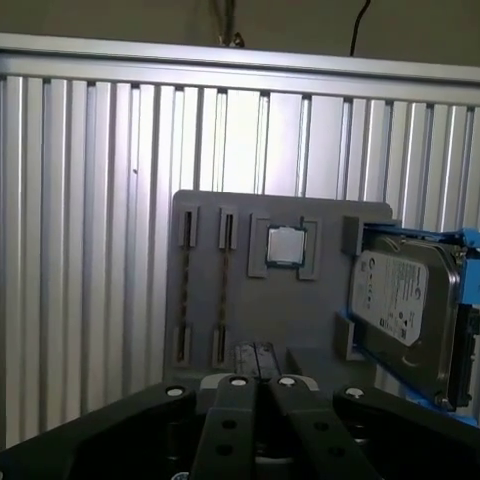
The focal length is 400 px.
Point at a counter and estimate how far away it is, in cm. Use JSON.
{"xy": [71, 250], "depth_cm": 37.0}
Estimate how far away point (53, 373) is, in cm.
38.0
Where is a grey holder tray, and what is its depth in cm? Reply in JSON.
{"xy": [322, 346], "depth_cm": 38.0}
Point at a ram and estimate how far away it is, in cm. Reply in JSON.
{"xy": [224, 286], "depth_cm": 36.7}
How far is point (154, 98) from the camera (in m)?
0.360
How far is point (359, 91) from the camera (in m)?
0.366
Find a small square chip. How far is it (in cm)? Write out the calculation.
Pixel: (284, 246)
Edge pixels: (284, 265), (287, 227)
Span in the image = sqrt((287 - 284)^2 + (265 - 227)^2) = 38 px
Actual span: about 3.5 cm
Distance = focal length * actual span / span in the image = 400 * 3.5 / 38 = 36.8 cm
